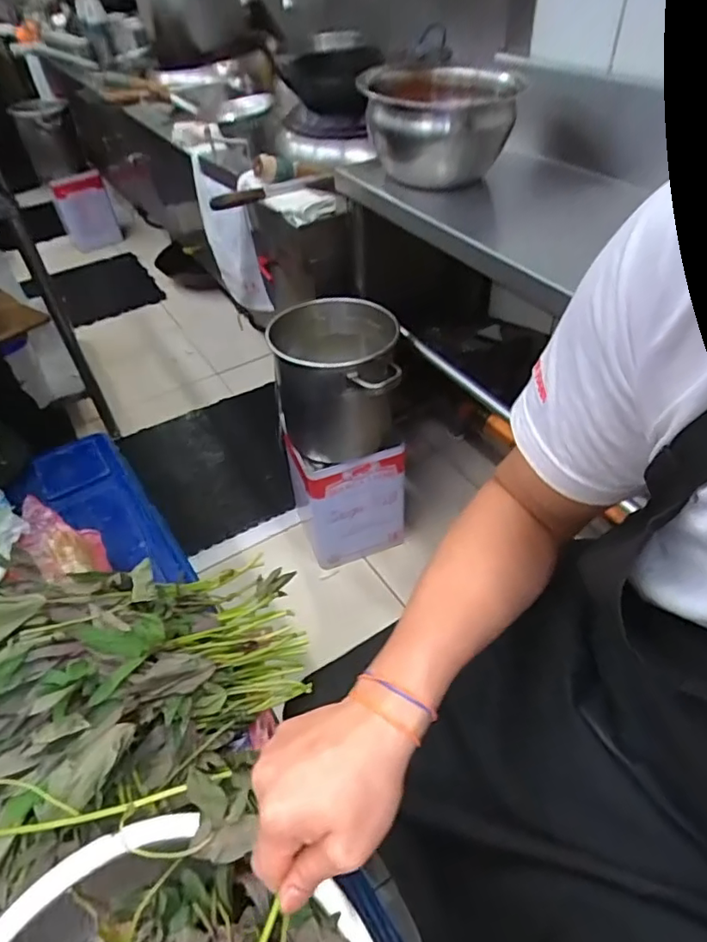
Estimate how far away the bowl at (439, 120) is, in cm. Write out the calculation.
Opposite edges: (356, 85), (523, 85)
Physical size ≈ 30.8 cm
Size in the image = 523 − 356 = 167 px
Focal length ≈ 560 px
Depth = focal length × physical size / size in the image = 560 × 30.8 / 167 = 103.3 cm
